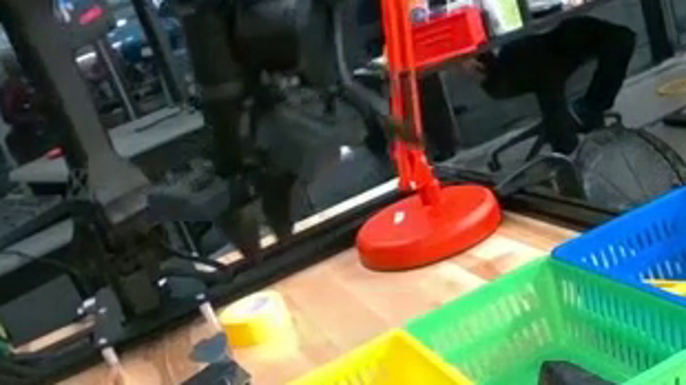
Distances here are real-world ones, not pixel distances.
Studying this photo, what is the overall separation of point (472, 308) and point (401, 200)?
42.1 cm

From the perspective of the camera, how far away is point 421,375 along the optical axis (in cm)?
39.4

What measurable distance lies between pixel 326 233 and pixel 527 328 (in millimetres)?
401

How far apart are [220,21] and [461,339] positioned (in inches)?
10.63

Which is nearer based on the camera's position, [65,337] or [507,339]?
[507,339]

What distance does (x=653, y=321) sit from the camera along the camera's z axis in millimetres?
368

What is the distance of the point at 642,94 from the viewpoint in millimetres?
3522

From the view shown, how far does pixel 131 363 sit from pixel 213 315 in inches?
3.72

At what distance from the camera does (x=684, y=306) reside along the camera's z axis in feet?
1.122

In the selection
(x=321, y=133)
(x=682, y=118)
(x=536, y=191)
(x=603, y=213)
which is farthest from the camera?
(x=682, y=118)

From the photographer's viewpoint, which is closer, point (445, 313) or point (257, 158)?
point (445, 313)

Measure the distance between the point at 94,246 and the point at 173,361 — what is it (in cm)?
14.3

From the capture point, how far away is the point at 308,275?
0.761 m

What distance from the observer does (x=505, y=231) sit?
2.269 ft

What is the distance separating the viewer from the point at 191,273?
2.564ft

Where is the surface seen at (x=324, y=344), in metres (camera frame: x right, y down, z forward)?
(-0.015, 0.126, 0.588)

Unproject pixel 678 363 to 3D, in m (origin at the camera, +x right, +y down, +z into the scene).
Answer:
(0.147, 0.076, 0.311)

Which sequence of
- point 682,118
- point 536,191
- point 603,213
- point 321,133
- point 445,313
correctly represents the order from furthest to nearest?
point 682,118 > point 536,191 > point 603,213 > point 321,133 > point 445,313

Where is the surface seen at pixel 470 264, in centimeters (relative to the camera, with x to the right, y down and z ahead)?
(11.4, 6.6, 64.5)

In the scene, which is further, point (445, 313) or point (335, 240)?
point (335, 240)

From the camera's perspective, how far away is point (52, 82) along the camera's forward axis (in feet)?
2.188

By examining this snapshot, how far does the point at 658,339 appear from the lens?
1.208 ft

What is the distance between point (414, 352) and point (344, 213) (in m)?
0.455
